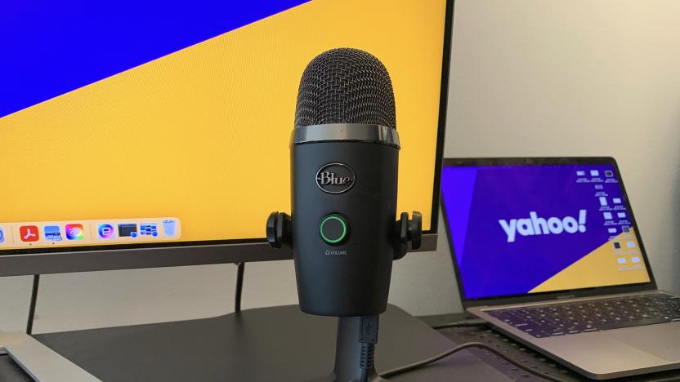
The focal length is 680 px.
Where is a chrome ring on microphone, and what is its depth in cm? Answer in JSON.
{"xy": [346, 134], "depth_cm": 37.3}
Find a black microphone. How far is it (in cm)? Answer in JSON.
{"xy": [345, 185], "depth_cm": 37.5}
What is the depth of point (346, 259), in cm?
37.6
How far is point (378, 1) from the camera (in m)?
0.522
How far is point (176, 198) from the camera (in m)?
0.489
